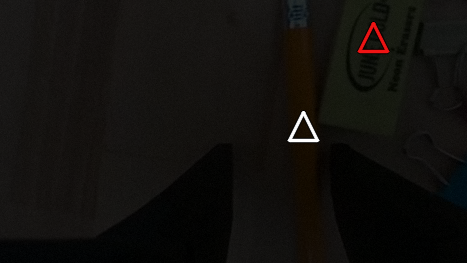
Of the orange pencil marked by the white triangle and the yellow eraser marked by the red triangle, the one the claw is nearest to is the orange pencil.
